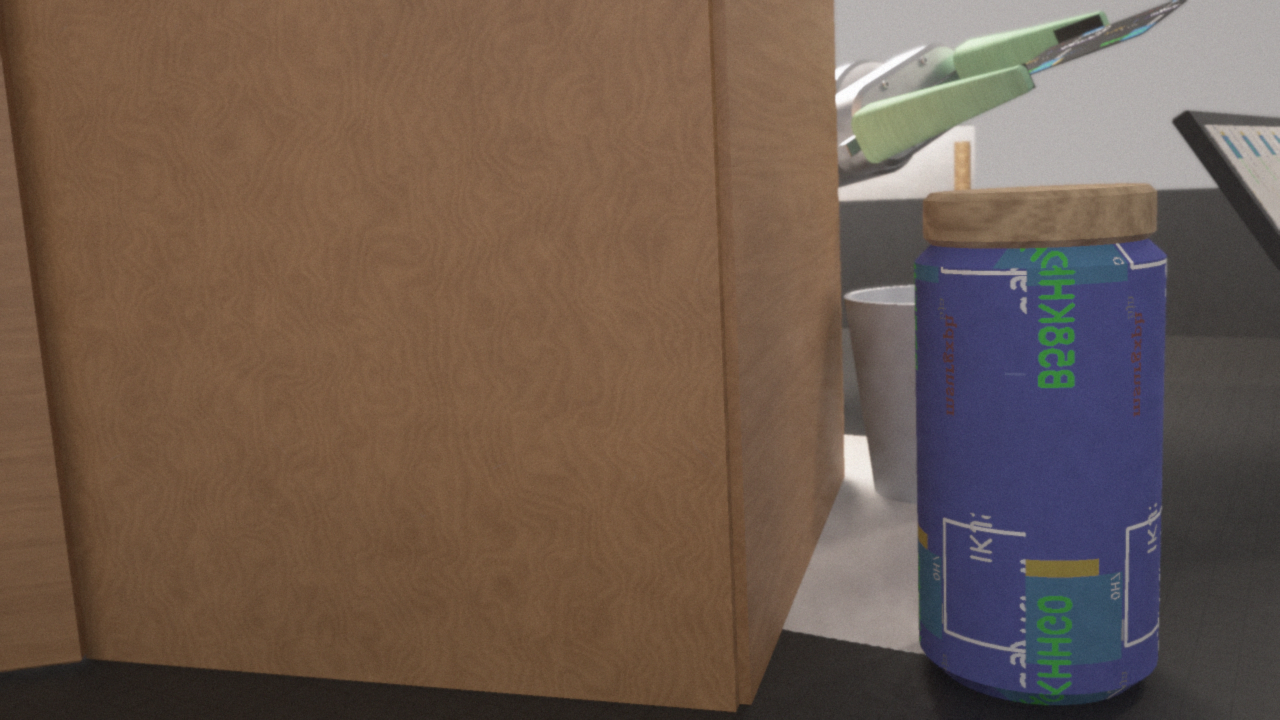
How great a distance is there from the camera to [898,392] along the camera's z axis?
0.515 m

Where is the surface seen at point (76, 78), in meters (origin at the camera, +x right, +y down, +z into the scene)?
(-0.176, -0.088, 0.359)

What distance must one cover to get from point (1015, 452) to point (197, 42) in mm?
266

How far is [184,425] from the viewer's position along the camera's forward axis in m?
0.370

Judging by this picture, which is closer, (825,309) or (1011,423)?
(1011,423)

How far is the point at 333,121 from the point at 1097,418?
0.756ft

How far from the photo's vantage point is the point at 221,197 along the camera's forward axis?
1.155 ft

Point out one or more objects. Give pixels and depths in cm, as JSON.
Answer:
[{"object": "card", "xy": [1102, 37], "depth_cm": 56.1}]

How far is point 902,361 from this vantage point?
0.510 m

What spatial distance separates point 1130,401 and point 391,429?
0.211 m

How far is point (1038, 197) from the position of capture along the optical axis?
303 millimetres

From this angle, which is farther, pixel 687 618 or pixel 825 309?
pixel 825 309

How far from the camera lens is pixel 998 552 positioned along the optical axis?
0.320 meters

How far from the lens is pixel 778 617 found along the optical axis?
384mm

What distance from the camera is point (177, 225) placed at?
1.175 feet

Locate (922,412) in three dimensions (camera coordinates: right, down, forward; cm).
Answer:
(8.3, 1.5, 34.0)

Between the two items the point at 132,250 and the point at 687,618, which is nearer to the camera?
the point at 687,618

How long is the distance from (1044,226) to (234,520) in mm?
261
